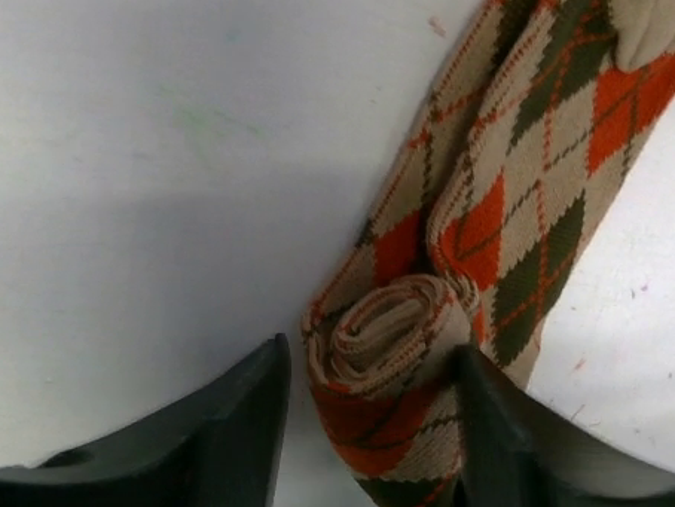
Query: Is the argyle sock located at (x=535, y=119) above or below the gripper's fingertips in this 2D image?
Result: Above
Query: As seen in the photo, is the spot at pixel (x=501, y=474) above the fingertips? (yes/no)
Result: No
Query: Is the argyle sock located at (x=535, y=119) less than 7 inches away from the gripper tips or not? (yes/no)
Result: Yes
